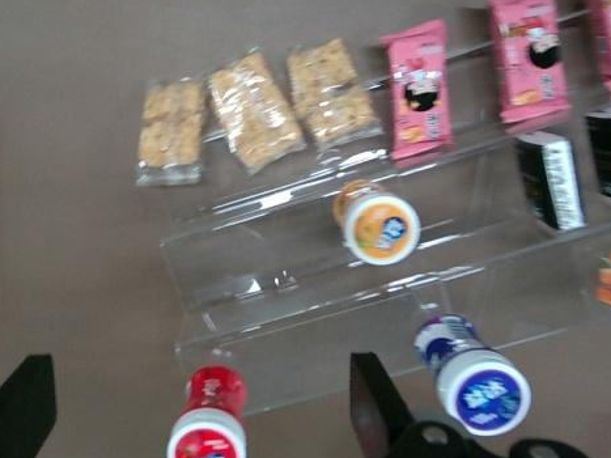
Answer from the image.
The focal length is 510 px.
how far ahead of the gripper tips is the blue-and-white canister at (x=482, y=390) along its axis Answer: About 16.9 centimetres
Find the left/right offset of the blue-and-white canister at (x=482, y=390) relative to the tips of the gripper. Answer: 17.2 centimetres to the right
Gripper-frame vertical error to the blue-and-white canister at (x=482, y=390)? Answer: 10.7 centimetres down
